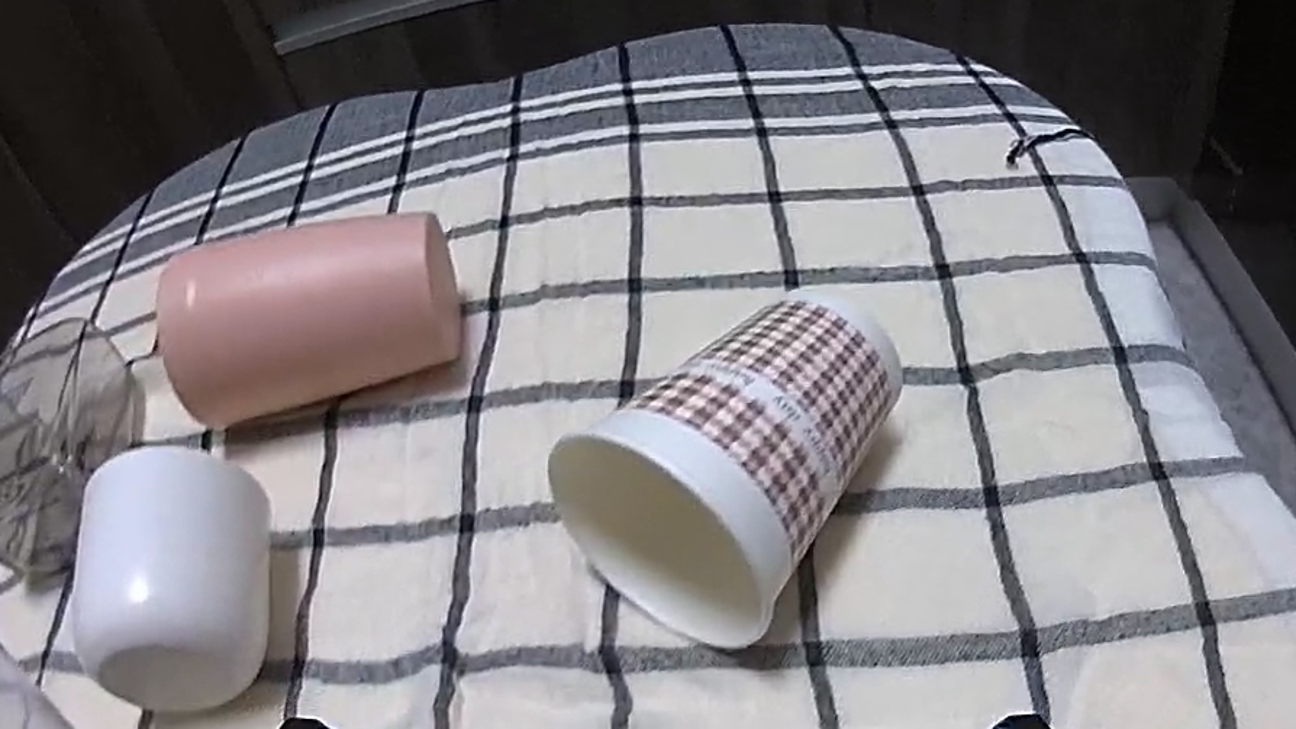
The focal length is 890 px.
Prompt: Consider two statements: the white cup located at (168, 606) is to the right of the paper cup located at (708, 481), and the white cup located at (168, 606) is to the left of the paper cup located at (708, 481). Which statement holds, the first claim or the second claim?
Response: The second claim

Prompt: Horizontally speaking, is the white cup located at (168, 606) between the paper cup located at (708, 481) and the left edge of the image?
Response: Yes

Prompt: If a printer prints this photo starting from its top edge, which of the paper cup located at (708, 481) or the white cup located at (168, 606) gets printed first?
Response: The paper cup

